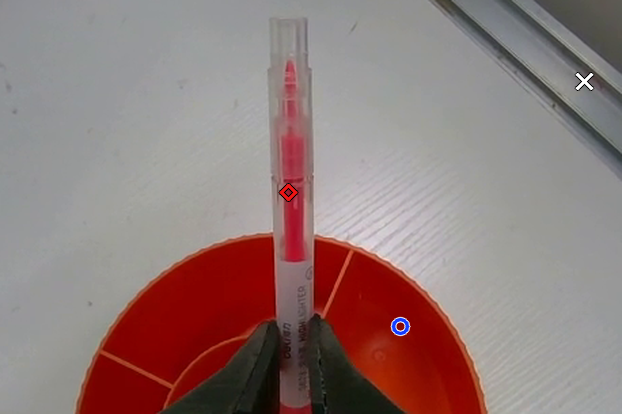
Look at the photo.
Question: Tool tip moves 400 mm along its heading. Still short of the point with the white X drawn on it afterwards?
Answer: no

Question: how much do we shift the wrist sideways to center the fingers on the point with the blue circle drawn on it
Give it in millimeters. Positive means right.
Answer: 38

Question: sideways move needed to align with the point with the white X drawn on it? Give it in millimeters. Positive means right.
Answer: 176

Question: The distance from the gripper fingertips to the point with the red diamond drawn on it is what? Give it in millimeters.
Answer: 43

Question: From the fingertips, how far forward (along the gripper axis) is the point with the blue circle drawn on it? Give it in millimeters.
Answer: 34

